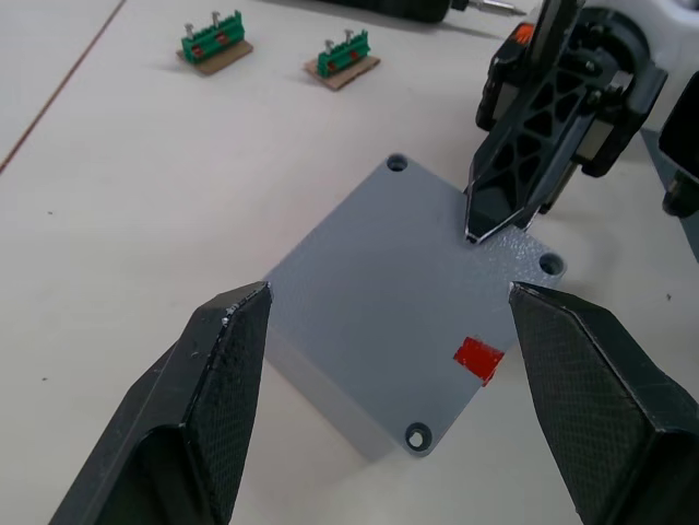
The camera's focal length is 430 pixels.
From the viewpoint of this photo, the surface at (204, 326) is 2.8 inches away.
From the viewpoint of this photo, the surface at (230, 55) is 11.0 inches away.
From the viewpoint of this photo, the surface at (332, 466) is 6.4 inches away.
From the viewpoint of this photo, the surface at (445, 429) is 4.6 inches away.
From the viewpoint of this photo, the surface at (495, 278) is 5.3 inches away.
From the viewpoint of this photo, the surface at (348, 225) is 5.6 inches away.
